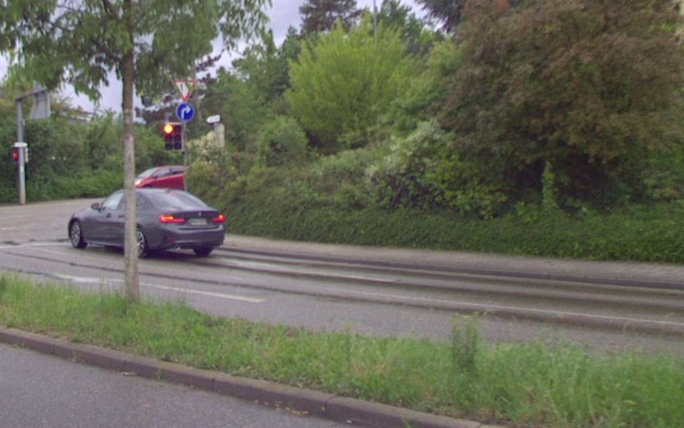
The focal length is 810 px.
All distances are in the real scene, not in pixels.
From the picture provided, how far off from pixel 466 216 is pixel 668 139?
386cm

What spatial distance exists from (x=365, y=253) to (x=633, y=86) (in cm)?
592

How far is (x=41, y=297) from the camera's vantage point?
9195 millimetres

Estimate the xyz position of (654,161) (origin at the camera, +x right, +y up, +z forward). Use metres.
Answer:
(5.81, 1.00, 16.83)

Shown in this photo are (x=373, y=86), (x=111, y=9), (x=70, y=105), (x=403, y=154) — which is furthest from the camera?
(x=70, y=105)

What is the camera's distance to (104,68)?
26.9 ft

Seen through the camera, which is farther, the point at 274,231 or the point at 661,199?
the point at 274,231

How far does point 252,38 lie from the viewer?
8009mm

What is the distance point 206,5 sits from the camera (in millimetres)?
7194

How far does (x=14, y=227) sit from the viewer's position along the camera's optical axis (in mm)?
24893

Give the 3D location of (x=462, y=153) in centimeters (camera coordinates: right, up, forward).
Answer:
(247, 126, 1787)

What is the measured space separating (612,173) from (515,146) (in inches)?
70.6

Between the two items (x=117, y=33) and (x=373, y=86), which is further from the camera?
(x=373, y=86)

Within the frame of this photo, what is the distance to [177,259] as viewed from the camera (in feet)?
54.7

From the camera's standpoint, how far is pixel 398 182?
59.7ft

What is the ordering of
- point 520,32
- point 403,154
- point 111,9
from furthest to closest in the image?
point 403,154 > point 520,32 > point 111,9

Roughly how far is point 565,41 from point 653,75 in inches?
62.0

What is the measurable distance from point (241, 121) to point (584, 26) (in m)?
62.2

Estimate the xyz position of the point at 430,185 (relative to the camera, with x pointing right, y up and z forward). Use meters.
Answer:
(1.78, 0.61, 17.77)

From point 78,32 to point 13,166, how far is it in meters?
40.9

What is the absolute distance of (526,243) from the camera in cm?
1633

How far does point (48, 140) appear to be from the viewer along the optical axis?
45.8m

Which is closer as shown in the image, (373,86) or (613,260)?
(613,260)
